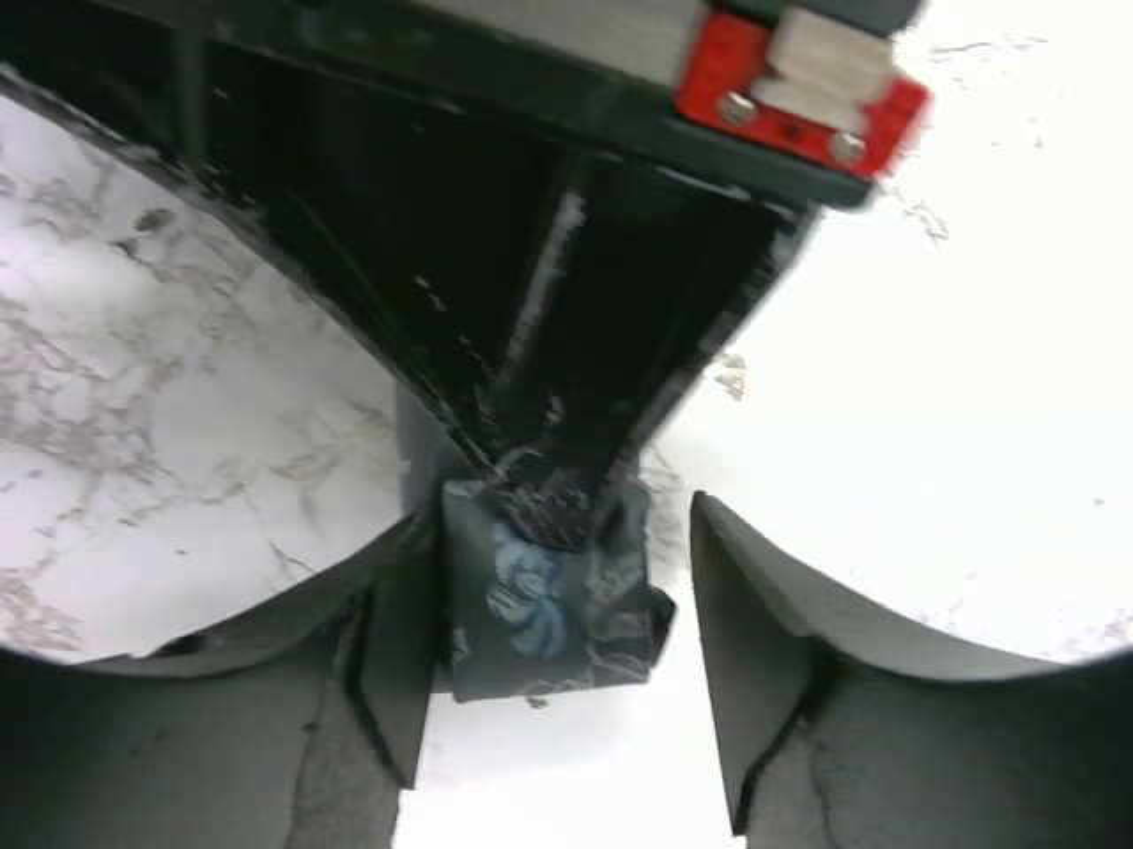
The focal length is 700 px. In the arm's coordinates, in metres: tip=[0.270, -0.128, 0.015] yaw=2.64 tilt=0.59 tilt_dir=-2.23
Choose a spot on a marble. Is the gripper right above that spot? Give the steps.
Marble: pixel (914, 420)
Going straight down, the gripper lands at: (569, 513)
Error right in the picture ≈ 0.085 m
Error up in the picture ≈ 0.014 m
Picture right, in the arm's axes = (cos(yaw), sin(yaw)) = (cos(2.64), sin(2.64)) = (-0.877, 0.481)
Picture up, in the arm's axes = (-sin(yaw), cos(yaw)) = (-0.481, -0.877)
Move = error right · picture right + error up · picture up = 0.085 · (-0.877, 0.481) + 0.014 · (-0.481, -0.877) = (-0.081, 0.029) m
Target = tip + move = (0.270, -0.128) + (-0.081, 0.029) = (0.189, -0.099) m
Distance to move = √((-0.081)² + 0.029²) = 0.086 m
Lined up (within 0.02 m)? 0.086 ≥ 0.02, so no
